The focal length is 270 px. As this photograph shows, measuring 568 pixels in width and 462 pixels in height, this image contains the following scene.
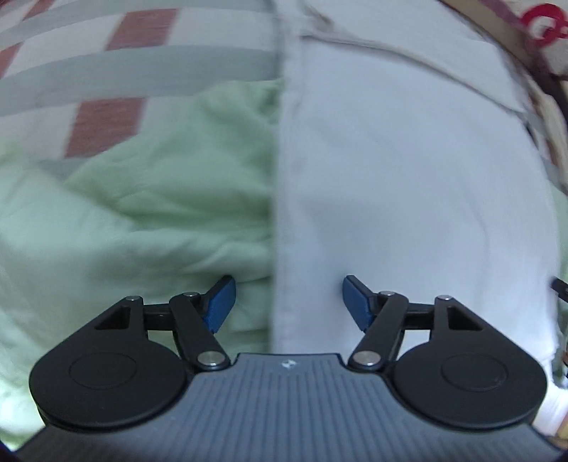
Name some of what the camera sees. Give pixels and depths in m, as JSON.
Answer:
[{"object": "white garment", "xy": [401, 170], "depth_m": 0.195}]

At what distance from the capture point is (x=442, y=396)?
4.3 cm

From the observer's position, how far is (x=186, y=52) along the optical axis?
184 millimetres

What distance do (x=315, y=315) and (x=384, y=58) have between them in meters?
0.250

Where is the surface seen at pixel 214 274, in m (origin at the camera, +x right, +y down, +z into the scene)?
(-0.042, 0.028, 0.146)

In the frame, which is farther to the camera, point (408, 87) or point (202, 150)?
point (408, 87)

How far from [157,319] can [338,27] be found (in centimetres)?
28.3

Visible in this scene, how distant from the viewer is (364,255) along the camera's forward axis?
6.88 inches

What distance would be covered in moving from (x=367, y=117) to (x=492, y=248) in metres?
0.179

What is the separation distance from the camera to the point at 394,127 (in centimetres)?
20.2

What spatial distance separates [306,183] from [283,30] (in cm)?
15.9

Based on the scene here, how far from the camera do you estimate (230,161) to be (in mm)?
163

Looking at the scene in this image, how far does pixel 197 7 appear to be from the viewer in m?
0.193

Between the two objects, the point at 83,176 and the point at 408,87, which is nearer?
the point at 83,176

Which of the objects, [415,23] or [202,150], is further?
[415,23]

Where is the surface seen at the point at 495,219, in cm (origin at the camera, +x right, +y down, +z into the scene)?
(21.7, -0.6, 21.5)

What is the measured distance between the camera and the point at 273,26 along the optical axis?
0.682ft

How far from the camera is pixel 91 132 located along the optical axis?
0.154 metres
